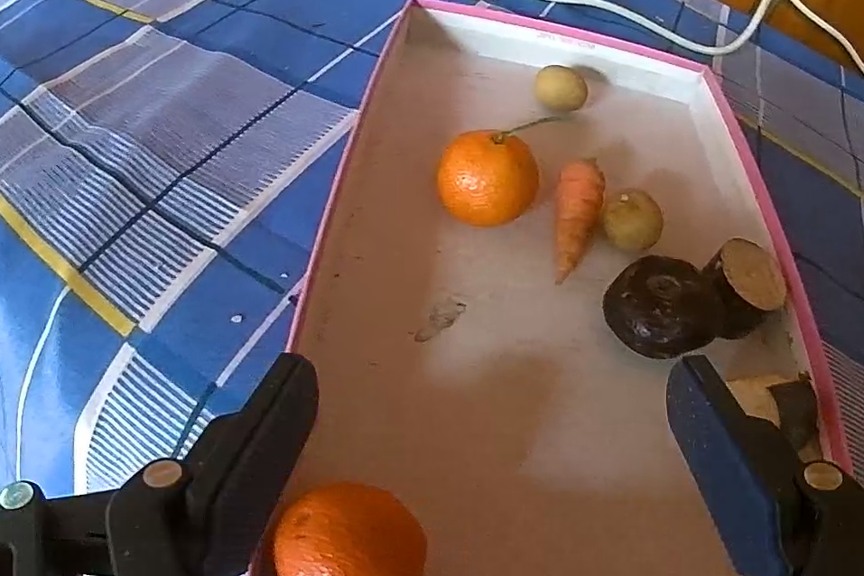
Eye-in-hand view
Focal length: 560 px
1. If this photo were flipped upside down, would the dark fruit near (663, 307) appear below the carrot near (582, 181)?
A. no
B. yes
A
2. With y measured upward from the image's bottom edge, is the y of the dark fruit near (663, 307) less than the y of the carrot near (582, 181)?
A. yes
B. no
A
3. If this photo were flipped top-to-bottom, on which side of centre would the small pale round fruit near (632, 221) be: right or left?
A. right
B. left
A
